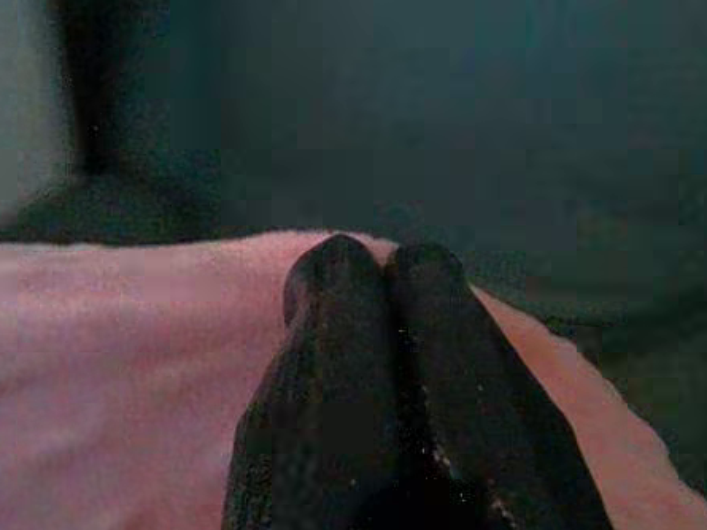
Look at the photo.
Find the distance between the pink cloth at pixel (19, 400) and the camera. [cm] 9.9
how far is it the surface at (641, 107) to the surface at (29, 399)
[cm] 47.0
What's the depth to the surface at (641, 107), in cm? 46.9
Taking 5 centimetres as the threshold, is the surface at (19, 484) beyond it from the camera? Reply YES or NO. YES
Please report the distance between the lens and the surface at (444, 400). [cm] 6.4
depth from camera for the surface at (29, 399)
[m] 0.099
